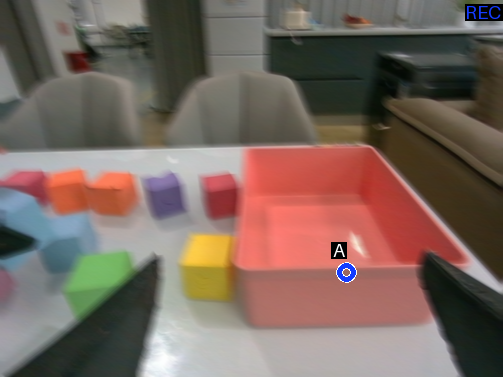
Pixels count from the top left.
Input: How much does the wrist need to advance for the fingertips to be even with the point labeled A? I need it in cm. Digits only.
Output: 15.8
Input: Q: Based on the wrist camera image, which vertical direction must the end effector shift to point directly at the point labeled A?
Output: down
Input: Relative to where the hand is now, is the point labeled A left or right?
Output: right
